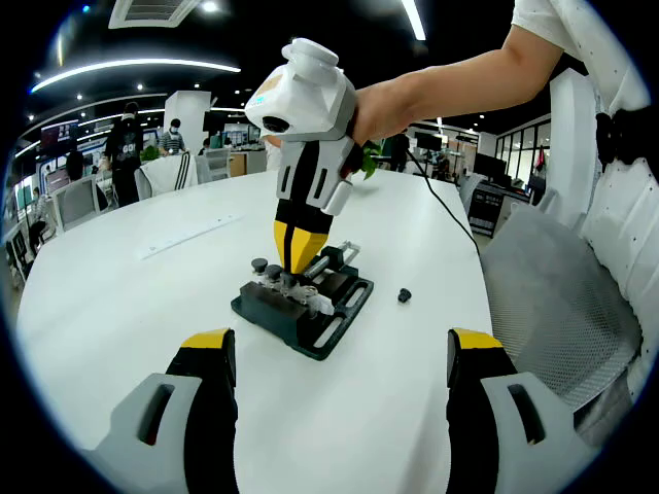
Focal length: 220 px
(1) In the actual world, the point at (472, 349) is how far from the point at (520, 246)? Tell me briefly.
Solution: It comes to 351 millimeters.
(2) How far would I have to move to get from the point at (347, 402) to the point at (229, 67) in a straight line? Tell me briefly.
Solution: Roughly 5800 millimeters in a straight line.
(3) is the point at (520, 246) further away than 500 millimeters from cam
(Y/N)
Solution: N
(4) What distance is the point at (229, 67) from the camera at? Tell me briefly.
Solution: About 3372 millimeters from the camera.
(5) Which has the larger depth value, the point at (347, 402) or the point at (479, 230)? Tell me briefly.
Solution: the point at (479, 230)
